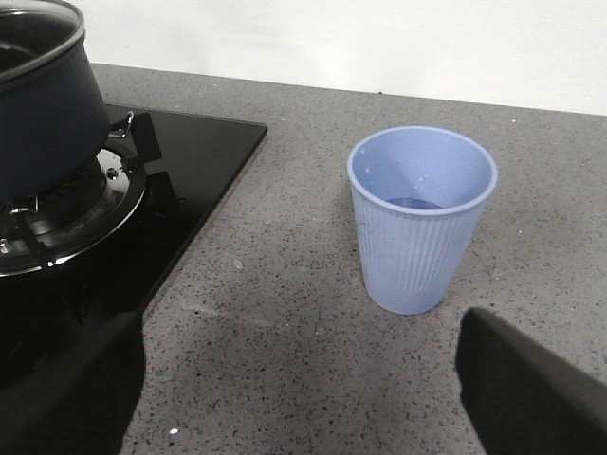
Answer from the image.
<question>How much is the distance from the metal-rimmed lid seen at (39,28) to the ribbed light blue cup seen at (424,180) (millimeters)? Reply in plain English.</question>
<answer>Straight-line distance, the metal-rimmed lid seen at (39,28) to the ribbed light blue cup seen at (424,180): 315 mm.</answer>
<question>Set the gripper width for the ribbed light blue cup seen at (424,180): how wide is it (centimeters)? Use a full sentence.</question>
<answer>Width-wise, the ribbed light blue cup seen at (424,180) comes in at 7.3 cm.</answer>
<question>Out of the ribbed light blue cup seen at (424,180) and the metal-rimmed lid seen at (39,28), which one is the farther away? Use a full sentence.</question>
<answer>Of the ribbed light blue cup seen at (424,180) and the metal-rimmed lid seen at (39,28), the one farther from the camera is the metal-rimmed lid.</answer>
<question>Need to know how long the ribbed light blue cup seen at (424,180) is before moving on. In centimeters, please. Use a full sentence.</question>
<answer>Measured along its longest side, the ribbed light blue cup seen at (424,180) is about 11.6 cm.</answer>
